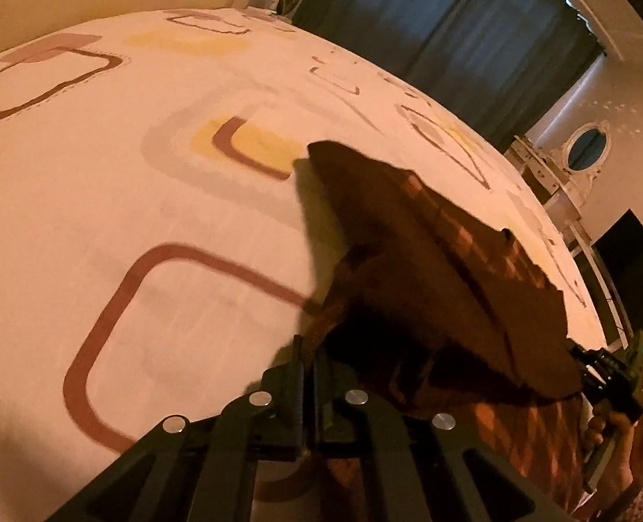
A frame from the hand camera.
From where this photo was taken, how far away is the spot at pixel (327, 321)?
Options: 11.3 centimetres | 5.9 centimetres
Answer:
11.3 centimetres
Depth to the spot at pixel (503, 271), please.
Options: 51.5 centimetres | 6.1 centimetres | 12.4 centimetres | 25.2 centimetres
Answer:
25.2 centimetres
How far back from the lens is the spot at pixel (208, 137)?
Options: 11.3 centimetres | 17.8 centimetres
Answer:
17.8 centimetres
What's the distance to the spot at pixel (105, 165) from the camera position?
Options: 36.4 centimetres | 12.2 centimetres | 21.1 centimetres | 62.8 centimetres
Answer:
12.2 centimetres
